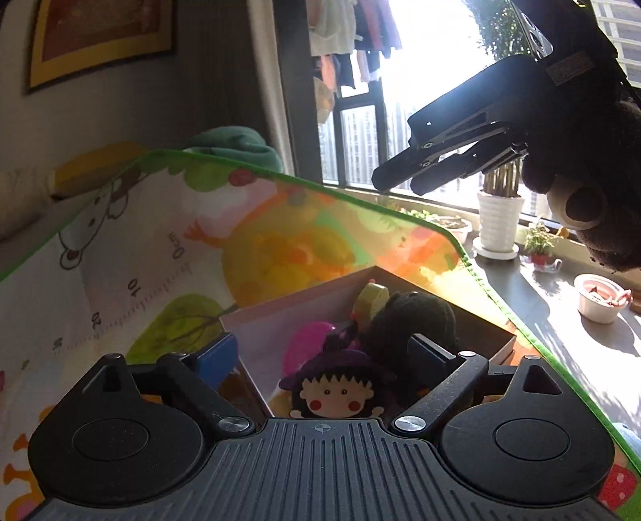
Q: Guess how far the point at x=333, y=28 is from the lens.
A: approximately 133.9 cm
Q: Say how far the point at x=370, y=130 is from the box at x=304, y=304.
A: approximately 291.9 cm
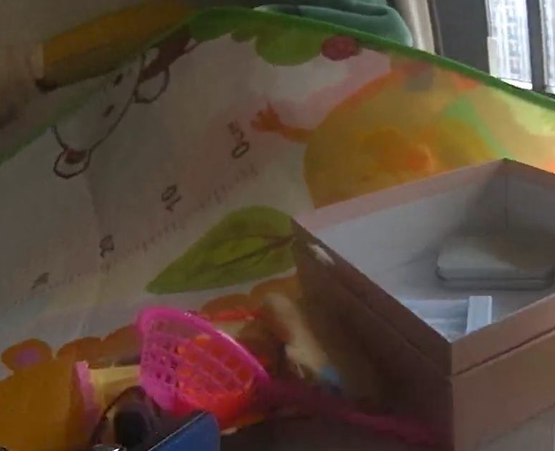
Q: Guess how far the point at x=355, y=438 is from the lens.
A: approximately 25.4 cm
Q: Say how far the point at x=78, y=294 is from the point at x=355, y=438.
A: approximately 38.2 cm
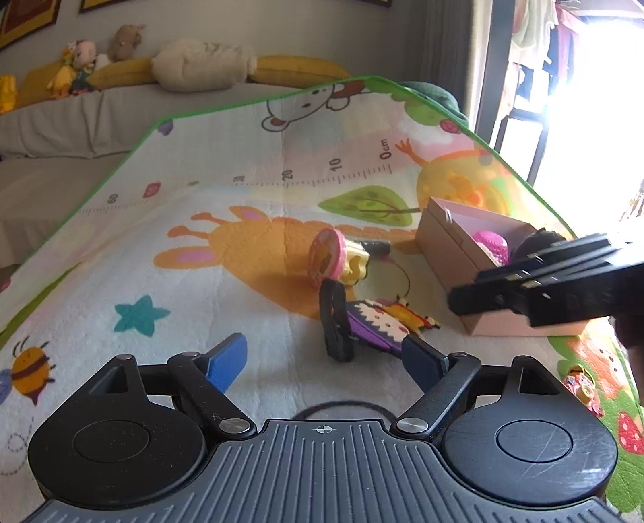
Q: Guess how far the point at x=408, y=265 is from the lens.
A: approximately 35.1 cm
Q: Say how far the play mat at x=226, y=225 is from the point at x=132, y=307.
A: approximately 16.6 cm
